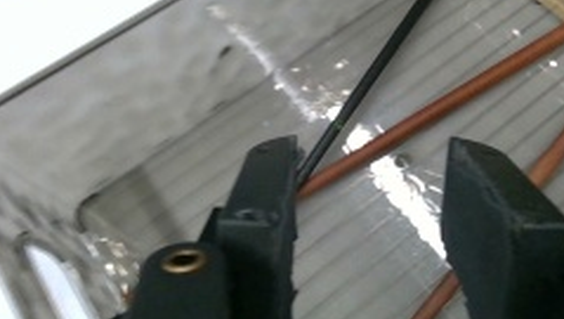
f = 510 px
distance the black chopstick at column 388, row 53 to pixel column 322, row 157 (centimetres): 6.3
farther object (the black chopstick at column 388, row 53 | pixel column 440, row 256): black chopstick at column 388, row 53
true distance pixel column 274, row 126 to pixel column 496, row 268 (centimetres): 17.2
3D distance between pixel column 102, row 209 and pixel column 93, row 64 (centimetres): 7.7
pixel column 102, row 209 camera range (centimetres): 23.6
